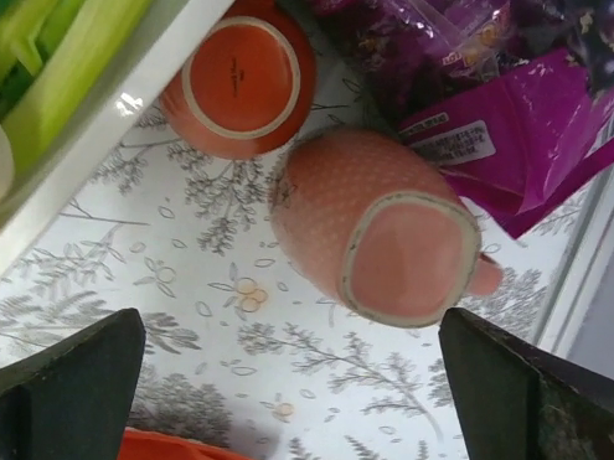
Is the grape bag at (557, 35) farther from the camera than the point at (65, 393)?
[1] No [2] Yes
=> [2]
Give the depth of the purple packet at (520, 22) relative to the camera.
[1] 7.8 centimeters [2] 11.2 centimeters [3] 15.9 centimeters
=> [3]
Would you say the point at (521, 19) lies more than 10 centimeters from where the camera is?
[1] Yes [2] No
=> [1]
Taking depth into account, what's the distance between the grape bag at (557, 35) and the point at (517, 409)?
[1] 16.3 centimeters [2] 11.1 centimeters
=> [2]
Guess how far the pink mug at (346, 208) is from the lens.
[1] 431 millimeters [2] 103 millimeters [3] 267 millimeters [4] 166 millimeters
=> [4]
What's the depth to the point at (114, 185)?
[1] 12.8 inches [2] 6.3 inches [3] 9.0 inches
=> [3]
